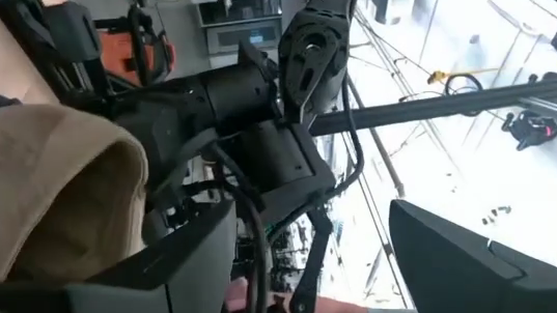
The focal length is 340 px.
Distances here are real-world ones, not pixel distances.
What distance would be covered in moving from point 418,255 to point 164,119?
7.62 inches

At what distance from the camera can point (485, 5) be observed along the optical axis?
108.90 inches

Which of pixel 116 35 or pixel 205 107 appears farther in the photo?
pixel 116 35

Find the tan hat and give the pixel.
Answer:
[44,186]

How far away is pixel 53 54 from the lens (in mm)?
467

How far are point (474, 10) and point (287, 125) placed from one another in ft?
11.188

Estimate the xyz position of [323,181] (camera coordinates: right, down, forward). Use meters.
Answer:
(0.034, 0.019, 0.254)

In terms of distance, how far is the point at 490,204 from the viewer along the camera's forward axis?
2835 mm

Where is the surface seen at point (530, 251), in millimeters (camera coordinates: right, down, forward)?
(2001, 754, 2594)

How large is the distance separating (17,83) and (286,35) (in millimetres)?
368

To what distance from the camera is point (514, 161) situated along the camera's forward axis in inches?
107.38

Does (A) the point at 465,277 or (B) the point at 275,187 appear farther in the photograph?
(B) the point at 275,187

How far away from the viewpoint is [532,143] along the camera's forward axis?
237.7 cm

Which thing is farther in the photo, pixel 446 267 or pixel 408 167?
pixel 408 167

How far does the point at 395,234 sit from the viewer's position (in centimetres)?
9.9

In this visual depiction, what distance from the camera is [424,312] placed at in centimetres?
8.5

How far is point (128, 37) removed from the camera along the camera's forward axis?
2221 millimetres

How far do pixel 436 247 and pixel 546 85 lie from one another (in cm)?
78.1
